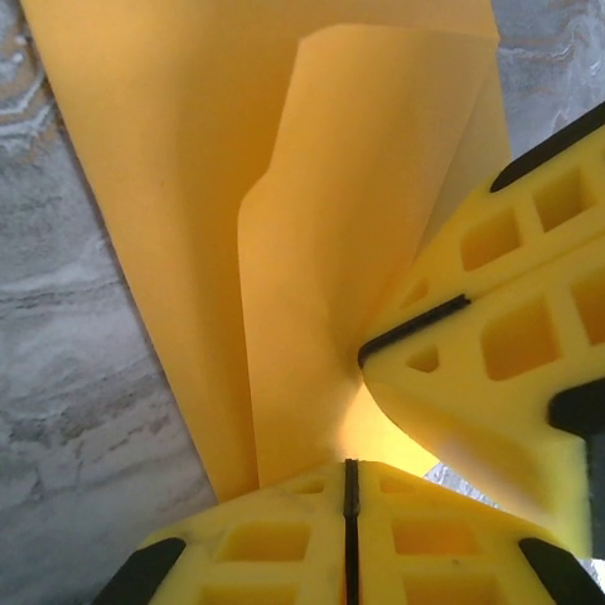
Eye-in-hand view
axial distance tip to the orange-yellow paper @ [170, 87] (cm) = 0.6
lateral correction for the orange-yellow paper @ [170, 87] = left
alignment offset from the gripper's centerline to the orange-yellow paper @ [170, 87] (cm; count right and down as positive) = (-2.6, -6.9)
